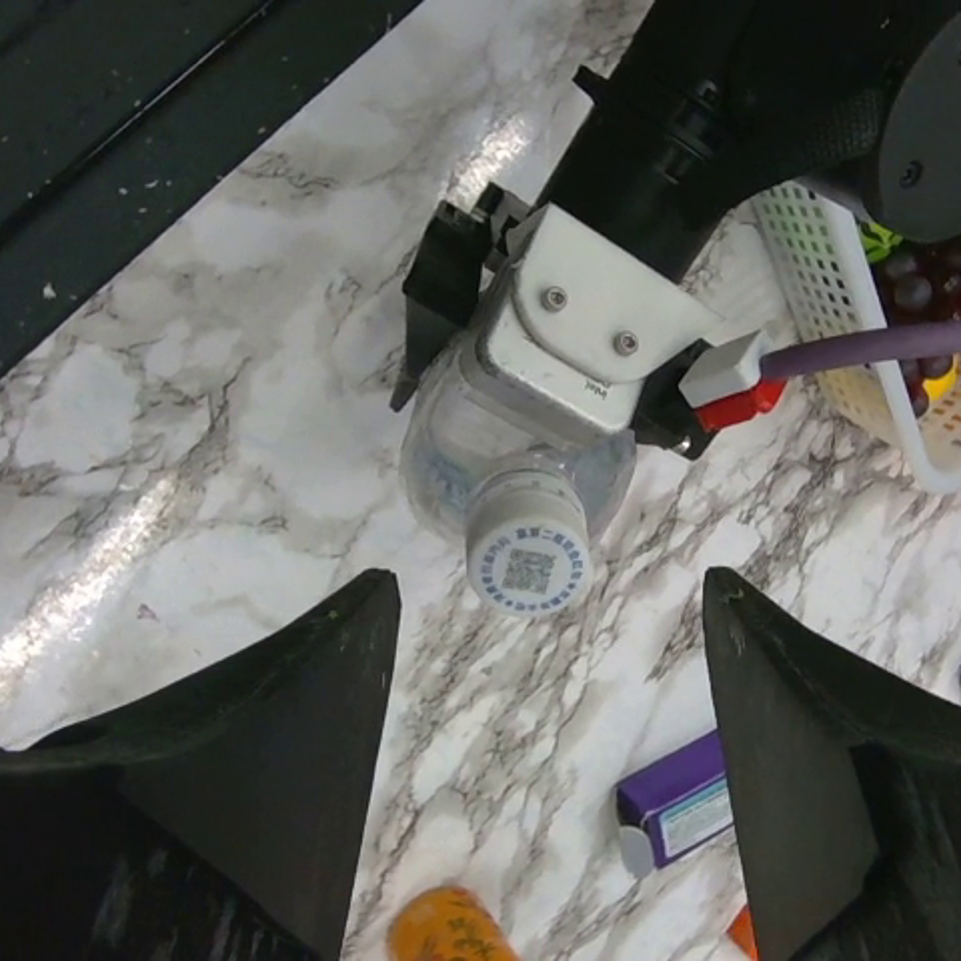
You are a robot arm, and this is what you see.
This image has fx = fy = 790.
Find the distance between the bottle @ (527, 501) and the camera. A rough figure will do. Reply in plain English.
Maybe 19 centimeters.
